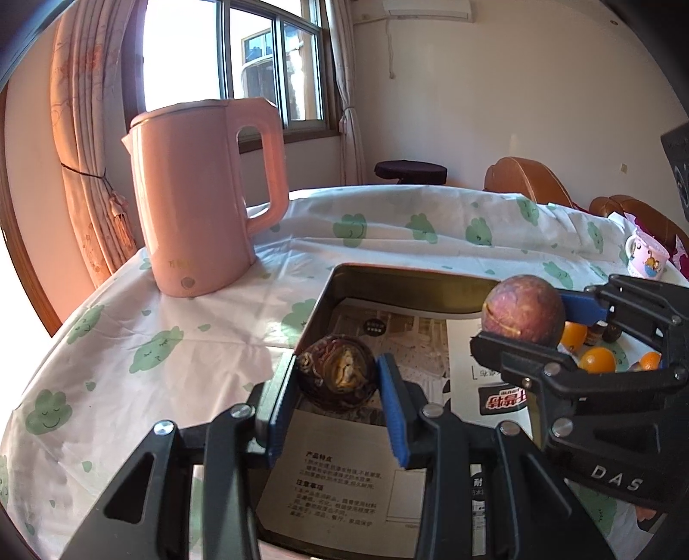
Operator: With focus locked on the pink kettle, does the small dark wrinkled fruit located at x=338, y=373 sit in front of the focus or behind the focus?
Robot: In front of the focus
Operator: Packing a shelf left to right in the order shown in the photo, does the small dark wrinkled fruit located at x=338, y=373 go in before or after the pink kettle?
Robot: After
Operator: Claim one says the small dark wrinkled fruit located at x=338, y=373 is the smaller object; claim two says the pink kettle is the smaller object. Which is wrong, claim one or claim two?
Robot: Claim two
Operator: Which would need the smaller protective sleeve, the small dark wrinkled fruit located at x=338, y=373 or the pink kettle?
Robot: The small dark wrinkled fruit
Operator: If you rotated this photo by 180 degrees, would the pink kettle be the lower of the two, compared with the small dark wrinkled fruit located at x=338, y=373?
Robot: Yes
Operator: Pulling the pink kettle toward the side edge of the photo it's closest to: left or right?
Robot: Left
